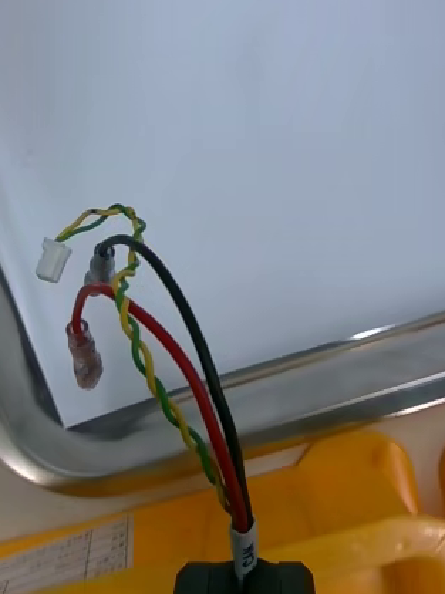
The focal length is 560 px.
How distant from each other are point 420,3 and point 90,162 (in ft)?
0.41

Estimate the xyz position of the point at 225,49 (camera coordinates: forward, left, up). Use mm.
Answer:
(189, -1, 83)

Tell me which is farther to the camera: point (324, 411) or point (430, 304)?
point (430, 304)

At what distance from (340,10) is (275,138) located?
0.05 meters

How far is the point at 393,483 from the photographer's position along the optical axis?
0.664ft

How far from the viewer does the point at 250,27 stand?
0.19m

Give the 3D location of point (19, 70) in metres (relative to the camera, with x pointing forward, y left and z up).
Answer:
(0.191, 0.068, 0.076)

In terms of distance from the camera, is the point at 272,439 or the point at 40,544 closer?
the point at 272,439

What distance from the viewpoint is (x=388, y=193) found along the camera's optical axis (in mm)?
203

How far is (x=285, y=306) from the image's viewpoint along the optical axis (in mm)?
215

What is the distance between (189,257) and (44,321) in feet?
0.20

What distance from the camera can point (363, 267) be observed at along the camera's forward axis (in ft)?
0.69

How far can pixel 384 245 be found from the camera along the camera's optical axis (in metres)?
0.21

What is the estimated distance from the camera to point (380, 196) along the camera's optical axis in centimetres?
20.3

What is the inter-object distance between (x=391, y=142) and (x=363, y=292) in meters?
0.06

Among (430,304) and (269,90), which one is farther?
(430,304)

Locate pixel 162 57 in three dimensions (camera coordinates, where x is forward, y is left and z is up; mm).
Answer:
(190, 20, 80)

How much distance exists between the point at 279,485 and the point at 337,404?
0.154ft

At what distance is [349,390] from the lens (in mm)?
198

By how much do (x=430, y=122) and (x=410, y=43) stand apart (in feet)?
0.09

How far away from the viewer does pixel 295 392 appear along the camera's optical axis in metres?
0.20
